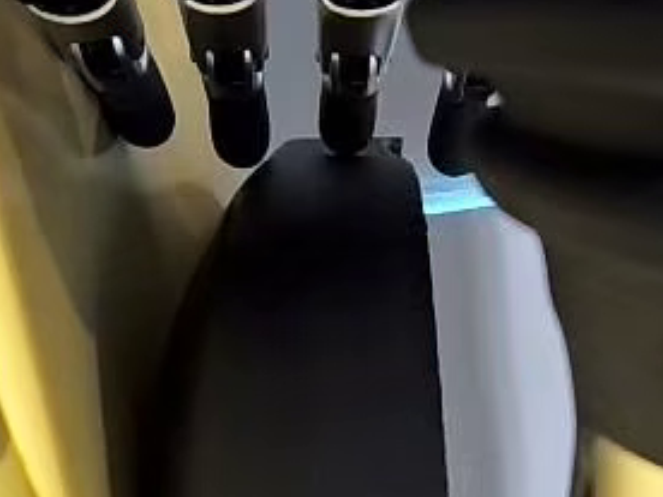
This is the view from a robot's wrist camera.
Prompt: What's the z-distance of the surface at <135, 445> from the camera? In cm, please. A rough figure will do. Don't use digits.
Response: Fourteen centimetres.

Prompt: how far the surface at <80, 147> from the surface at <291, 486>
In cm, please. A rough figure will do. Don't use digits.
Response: Seven centimetres.

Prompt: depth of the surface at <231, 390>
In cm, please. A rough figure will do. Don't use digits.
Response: Thirteen centimetres.

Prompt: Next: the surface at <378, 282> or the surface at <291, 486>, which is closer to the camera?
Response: The surface at <291, 486>.

